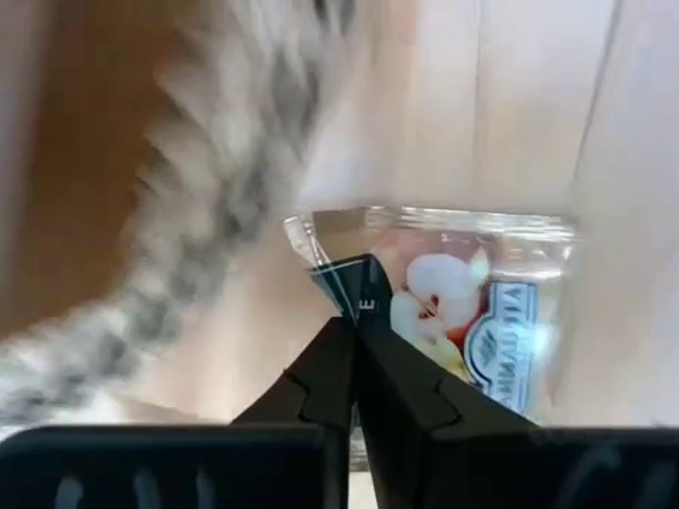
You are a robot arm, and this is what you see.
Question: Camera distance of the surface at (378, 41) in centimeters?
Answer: The depth is 11.1 cm.

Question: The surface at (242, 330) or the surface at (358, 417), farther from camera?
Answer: The surface at (242, 330) is the more distant one.

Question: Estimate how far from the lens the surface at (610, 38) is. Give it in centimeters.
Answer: About 10.3 cm from the camera.

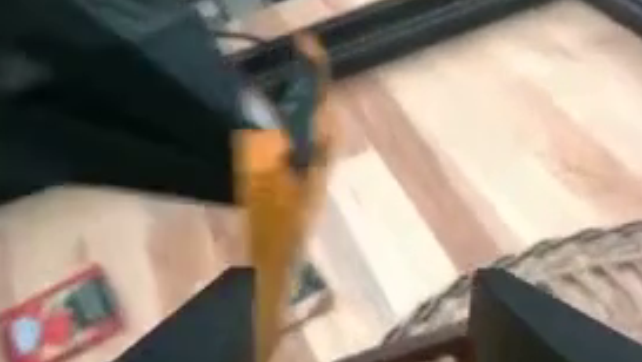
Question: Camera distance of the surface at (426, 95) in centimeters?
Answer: The depth is 59.2 cm.

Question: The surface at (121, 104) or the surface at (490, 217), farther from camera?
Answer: The surface at (490, 217) is the more distant one.

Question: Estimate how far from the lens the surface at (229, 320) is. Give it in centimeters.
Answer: About 8.7 cm from the camera.

